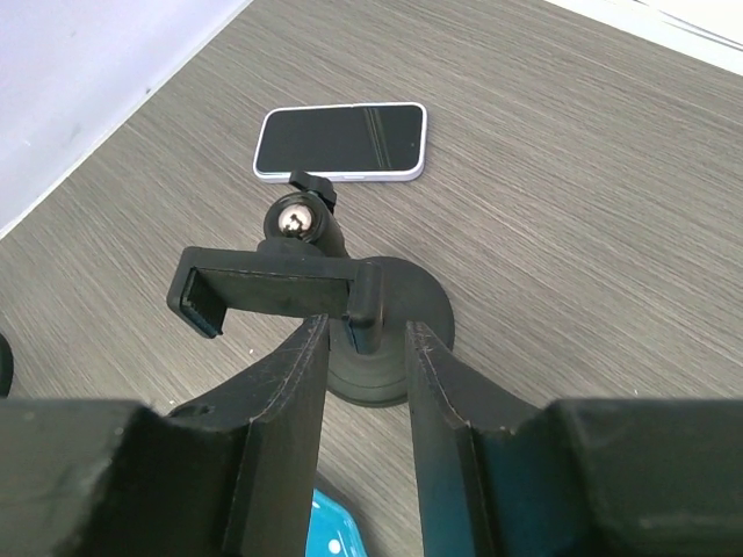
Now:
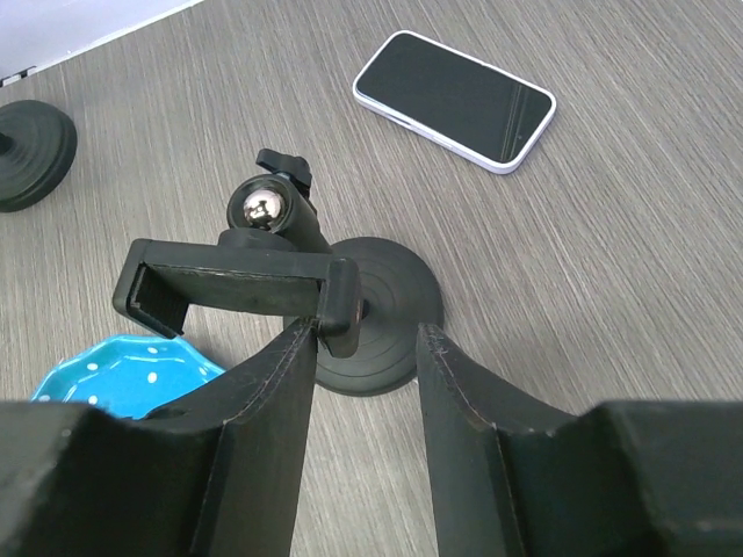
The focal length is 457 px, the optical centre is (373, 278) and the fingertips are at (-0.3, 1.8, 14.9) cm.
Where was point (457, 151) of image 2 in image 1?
[369, 178]
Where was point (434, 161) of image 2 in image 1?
[355, 196]
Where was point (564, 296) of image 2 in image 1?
[518, 243]
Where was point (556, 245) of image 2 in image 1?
[488, 209]
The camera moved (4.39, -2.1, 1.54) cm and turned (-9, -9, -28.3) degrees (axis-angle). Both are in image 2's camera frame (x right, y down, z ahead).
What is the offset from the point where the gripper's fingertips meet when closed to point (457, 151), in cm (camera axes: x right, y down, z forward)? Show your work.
In image 1: (369, 178)
Lens distortion: small
Corrected for the turn = (369, 178) rotated by (9, 9, 28.3) degrees = (510, 129)
Parallax in x = 510 - 457 = 53 px
Pixels from centre = 510 - 373 = 137 px
Depth = (focal length * move right - pixels from centre * move ahead) / parallax = (457 * 4.39 - 137 * 1.54) / 53 = (2006.23 - 210.98) / 53 = 1795.25 / 53 = 33.9 cm
Right of the camera = (x - centre x) * depth / focal length = (457 - 373) * 33.9 / 457 = 6.2 cm
Down from the camera = (y - centre y) * depth / focal length = (151 - 278) * 33.9 / 457 = -9.4 cm
Offset = (right, down, depth) - fingertips = (6.2, -9.4, 33.9) - (-0.3, 1.8, 14.9) = (6.5, -11.2, 19.0) cm
Would closing now pinch that exact spot? no
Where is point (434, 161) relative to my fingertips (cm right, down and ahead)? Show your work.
In image 1: (355, 196)
Lens distortion: small
Corrected for the turn = (355, 196) rotated by (9, 9, 28.3) degrees = (487, 140)
Parallax in x = 487 - 434 = 53 px
Pixels from centre = 487 - 373 = 114 px
Depth = (focal length * move right - pixels from centre * move ahead) / parallax = (457 * 4.39 - 114 * 1.54) / 53 = (2006.23 - 175.56) / 53 = 1830.67 / 53 = 34.5 cm
Right of the camera = (x - centre x) * depth / focal length = (434 - 373) * 34.5 / 457 = 4.6 cm
Down from the camera = (y - centre y) * depth / focal length = (161 - 278) * 34.5 / 457 = -8.8 cm
Offset = (right, down, depth) - fingertips = (4.6, -8.8, 34.5) - (-0.3, 1.8, 14.9) = (4.9, -10.6, 19.6) cm
Would closing now pinch that exact spot? no
